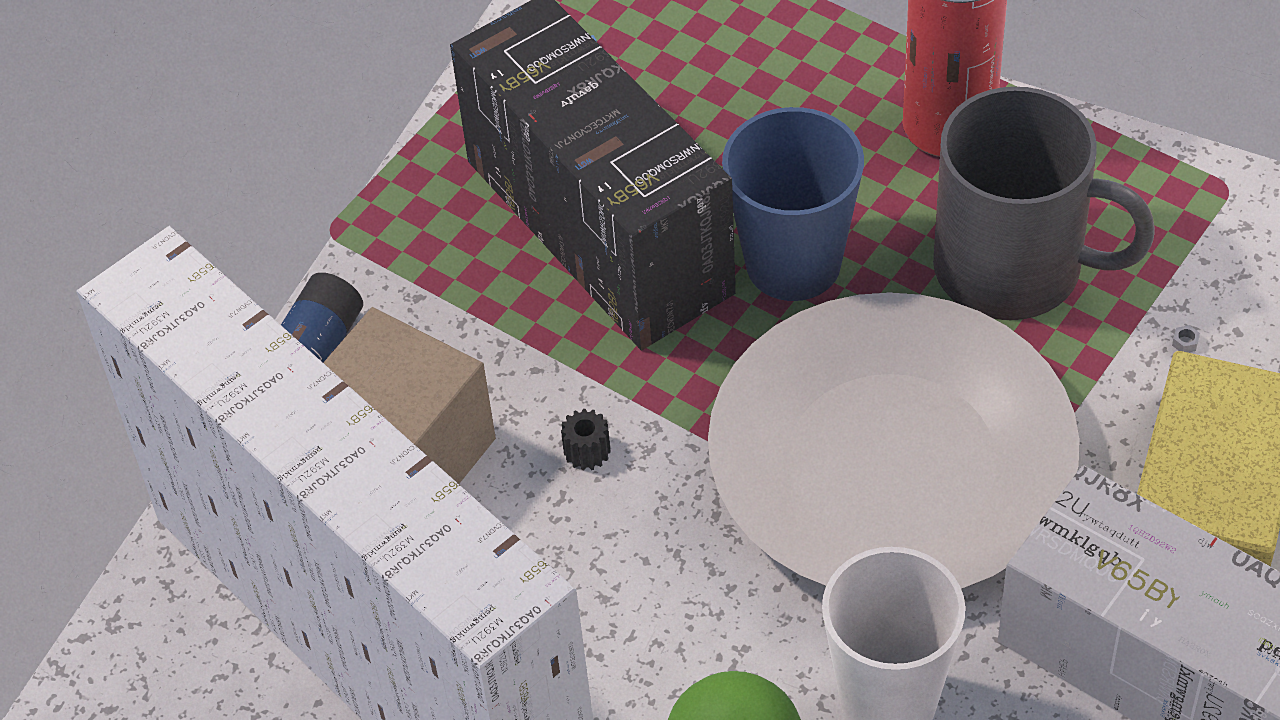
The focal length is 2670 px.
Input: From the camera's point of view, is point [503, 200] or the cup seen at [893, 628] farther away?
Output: point [503, 200]
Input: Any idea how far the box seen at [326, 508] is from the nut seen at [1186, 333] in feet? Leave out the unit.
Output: 1.7
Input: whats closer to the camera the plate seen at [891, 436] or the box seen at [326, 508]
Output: box
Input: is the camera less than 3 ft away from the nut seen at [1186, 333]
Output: no
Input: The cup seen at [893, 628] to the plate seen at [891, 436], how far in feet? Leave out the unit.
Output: 0.4
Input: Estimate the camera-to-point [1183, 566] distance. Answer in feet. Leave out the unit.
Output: 4.1
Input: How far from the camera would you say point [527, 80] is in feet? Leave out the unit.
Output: 4.7
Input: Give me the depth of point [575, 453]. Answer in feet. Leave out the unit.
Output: 4.6
